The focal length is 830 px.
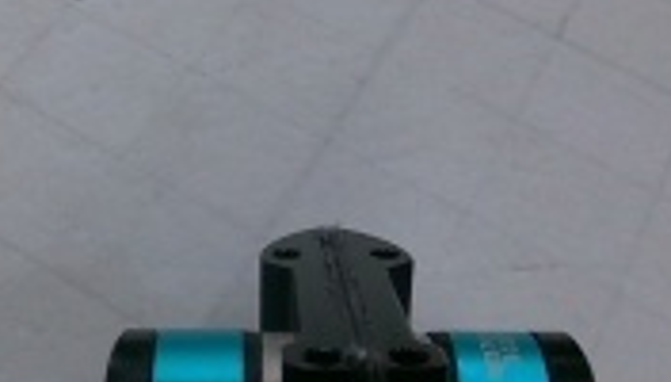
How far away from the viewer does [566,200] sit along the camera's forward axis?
130 millimetres

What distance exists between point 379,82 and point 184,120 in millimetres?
32

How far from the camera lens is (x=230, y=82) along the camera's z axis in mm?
131

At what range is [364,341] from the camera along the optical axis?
0.074m

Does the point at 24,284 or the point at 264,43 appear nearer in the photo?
the point at 24,284

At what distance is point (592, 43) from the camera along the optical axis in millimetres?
146

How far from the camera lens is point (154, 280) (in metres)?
0.112

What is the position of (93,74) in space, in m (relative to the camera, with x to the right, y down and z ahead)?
(-0.038, -0.018, 0.127)

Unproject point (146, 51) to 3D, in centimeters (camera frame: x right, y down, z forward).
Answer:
(-3.0, -2.2, 13.1)

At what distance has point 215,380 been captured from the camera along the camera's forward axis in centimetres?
7.3

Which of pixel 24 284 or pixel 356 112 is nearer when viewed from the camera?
pixel 24 284

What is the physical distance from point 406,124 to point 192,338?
0.216 feet

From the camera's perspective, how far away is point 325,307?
0.261 ft

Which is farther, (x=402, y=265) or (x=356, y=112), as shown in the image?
(x=356, y=112)

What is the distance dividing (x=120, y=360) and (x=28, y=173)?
0.053m

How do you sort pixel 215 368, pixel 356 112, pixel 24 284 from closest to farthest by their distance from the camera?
pixel 215 368 → pixel 24 284 → pixel 356 112

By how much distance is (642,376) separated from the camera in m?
0.118

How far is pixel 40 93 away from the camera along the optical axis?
12.4 cm

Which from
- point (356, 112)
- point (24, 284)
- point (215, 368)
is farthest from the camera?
point (356, 112)

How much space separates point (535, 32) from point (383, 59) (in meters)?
0.027

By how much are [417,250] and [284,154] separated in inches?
0.96

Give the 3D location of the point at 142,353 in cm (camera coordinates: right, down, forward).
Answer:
(-1.8, 1.5, 7.4)

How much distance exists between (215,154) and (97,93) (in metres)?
0.021
